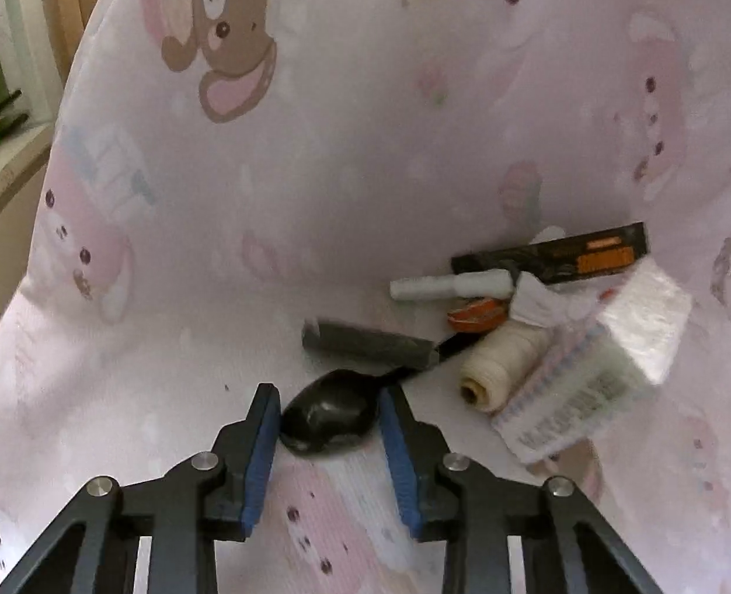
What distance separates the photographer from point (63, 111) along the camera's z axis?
85 mm

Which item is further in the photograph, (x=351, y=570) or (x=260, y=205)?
(x=260, y=205)

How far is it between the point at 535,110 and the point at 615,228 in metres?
0.070

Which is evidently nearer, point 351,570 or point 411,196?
point 351,570

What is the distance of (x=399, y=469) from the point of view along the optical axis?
0.089 meters

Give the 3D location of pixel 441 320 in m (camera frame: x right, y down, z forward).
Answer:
(0.034, 0.010, 0.157)

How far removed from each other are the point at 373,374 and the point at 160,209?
106mm

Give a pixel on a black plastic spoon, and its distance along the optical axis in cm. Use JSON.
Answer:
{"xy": [330, 420], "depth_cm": 11.9}

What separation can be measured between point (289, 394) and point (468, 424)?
71 millimetres

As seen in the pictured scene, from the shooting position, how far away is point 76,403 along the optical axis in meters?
0.106

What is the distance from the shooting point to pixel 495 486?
0.069 m

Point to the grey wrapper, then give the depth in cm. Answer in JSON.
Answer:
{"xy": [368, 347], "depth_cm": 13.3}

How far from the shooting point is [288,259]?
142mm

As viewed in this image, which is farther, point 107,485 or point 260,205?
point 260,205

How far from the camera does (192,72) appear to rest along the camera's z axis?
0.097m

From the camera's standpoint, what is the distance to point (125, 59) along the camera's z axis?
3.33 inches

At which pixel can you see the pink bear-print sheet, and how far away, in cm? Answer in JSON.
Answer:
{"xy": [330, 174], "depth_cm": 11.7}

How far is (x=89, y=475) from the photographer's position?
0.094 metres

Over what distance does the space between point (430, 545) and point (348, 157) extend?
0.133 m

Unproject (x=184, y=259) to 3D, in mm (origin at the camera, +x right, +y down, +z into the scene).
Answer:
(-74, -16, 134)
